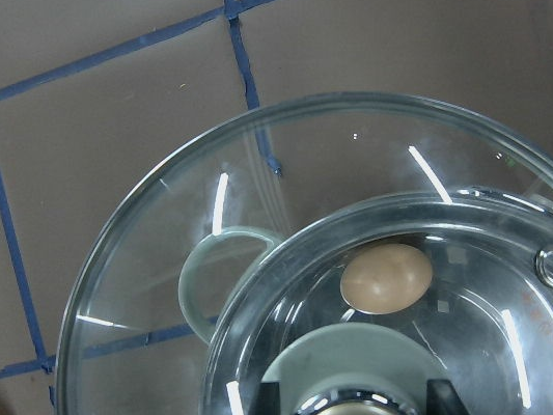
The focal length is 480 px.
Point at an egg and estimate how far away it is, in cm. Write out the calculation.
Location: (389, 275)
Opposite edges: (341, 278), (432, 278)
Size in pixels = 432 − 341 = 91 px
Actual size ≈ 5.2 cm
Depth = focal length × actual size ÷ size in pixels = 480 × 5.2 ÷ 91 = 27.4 cm
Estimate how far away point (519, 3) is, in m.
0.34
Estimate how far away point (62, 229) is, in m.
0.41
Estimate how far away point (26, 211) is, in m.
0.42
